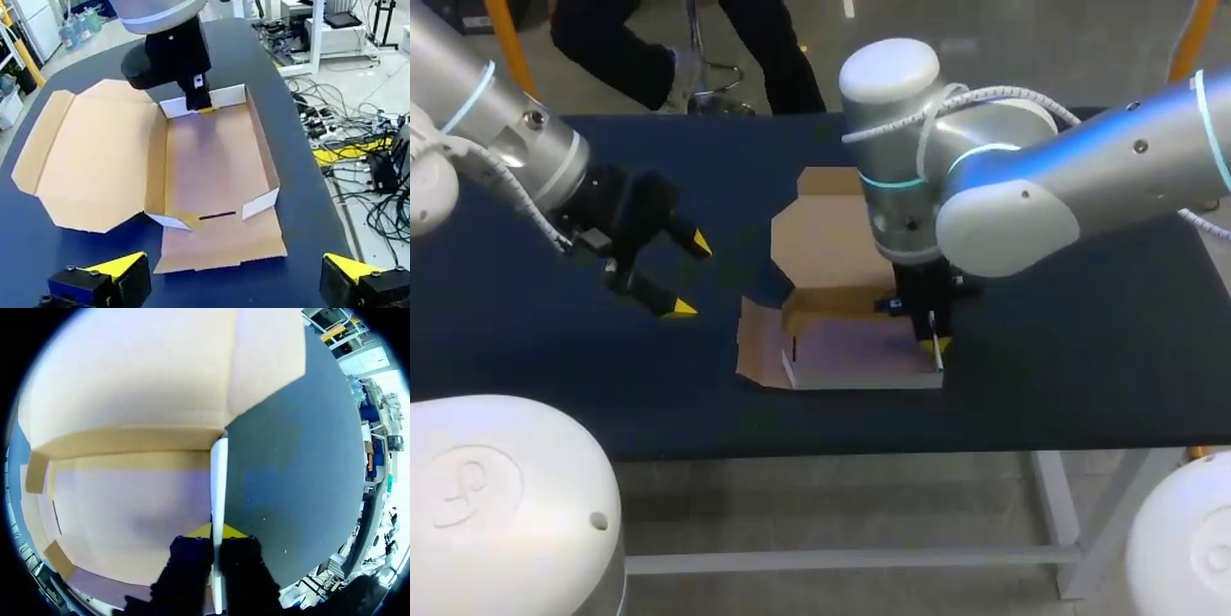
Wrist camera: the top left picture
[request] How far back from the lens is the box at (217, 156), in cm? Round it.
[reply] 34 cm.
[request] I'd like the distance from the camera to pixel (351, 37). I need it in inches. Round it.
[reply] 58 in.
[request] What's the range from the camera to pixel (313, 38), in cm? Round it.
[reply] 141 cm.
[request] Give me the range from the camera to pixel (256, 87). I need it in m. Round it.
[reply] 0.42 m.
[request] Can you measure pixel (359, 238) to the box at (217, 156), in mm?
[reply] 800 mm.
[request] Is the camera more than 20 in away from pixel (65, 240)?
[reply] No.
